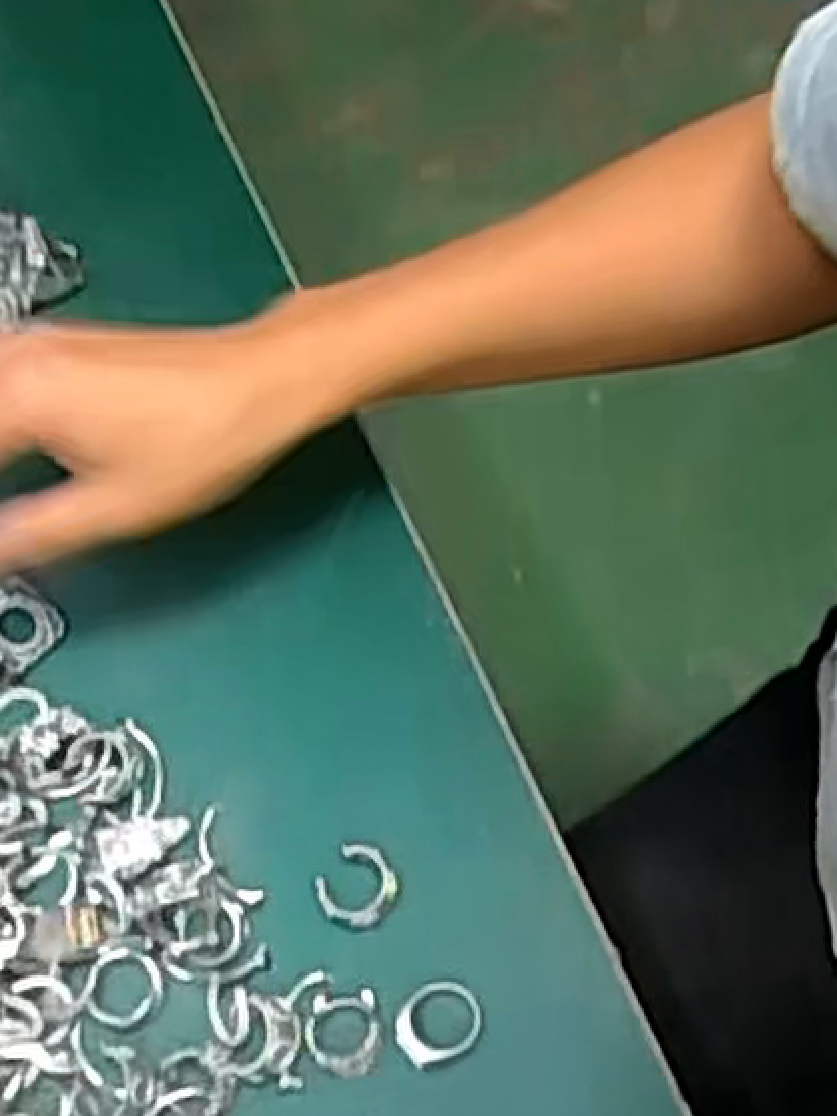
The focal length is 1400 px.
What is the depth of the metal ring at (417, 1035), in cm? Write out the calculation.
Edges: (438, 981), (438, 1066)
Actual size ≈ 2.5 cm
Size in the image = 1066 - 981 = 85 px
Distance = focal length · actual size / size in the image = 1400 · 2.5 / 85 = 41.2 cm
